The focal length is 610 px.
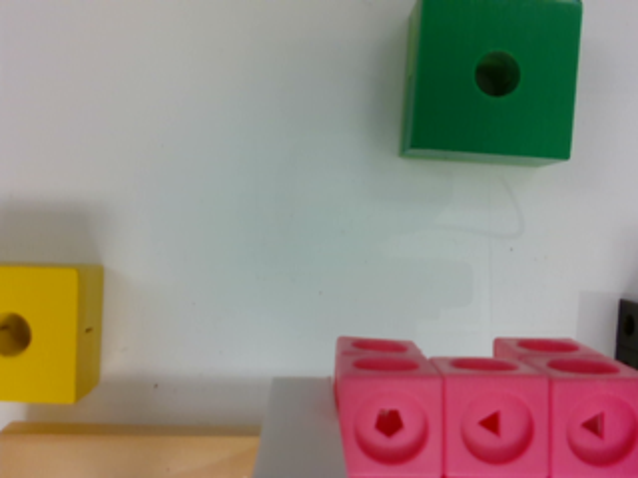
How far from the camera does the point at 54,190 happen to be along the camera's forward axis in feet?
0.802

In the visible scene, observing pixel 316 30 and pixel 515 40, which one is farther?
pixel 316 30

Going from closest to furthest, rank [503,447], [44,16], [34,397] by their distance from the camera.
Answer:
[503,447]
[34,397]
[44,16]

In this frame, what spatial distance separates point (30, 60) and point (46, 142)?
0.033 m

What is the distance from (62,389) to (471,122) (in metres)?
0.174

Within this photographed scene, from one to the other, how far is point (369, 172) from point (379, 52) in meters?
0.048

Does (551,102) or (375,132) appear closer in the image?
(551,102)

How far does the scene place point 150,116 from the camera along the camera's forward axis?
24.5 cm

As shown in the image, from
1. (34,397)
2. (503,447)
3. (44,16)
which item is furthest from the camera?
(44,16)

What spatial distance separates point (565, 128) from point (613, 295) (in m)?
0.076

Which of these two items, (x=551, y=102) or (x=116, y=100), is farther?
(x=116, y=100)

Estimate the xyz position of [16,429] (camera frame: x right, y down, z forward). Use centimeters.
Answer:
(-11.4, 7.2, 23.2)

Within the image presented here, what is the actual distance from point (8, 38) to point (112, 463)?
169 mm

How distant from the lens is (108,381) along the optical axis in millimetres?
246

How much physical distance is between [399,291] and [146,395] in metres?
0.110

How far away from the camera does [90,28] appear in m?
0.244

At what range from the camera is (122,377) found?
246 millimetres

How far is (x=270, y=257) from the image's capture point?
9.73 inches

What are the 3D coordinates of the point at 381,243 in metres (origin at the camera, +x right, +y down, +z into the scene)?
(0.025, 0.002, 0.248)

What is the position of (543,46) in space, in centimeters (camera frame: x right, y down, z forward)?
(7.9, -6.8, 22.0)

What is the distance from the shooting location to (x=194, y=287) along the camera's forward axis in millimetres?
247

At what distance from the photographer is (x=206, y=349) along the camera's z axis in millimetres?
247

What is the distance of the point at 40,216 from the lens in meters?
0.245
